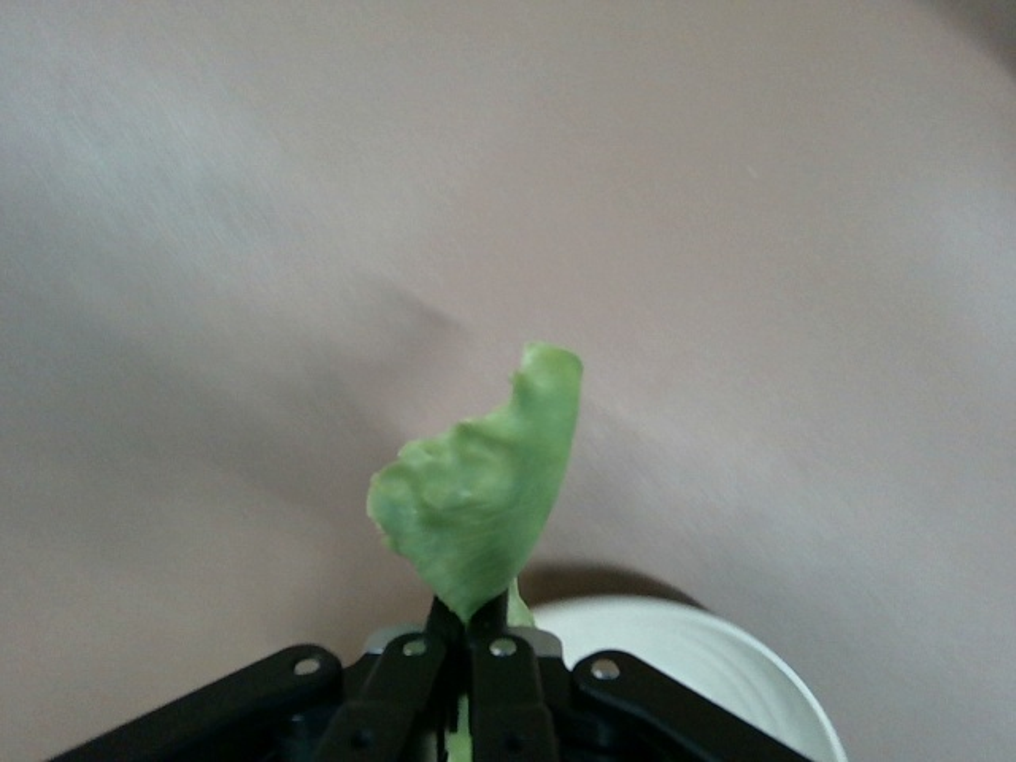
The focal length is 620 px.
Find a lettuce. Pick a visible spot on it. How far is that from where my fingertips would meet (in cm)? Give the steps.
Where the fingertips would meet: at (474, 620), depth ≈ 16.4 cm
Lettuce: at (478, 499), depth ≈ 13.5 cm
Forward = object depth − fingertip depth = 13.5 − 16.4 = -2.9 cm
Right of the fingertips ≈ 0.3 cm
Down from the fingertips ≈ -3.8 cm
Straight-line distance = √(forward² + right² + down²) = √((-2.9)² + 0.3² + (-3.8)²) = 4.8 cm
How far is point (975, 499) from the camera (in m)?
0.259
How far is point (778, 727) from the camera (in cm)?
22.8
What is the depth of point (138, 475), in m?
0.215
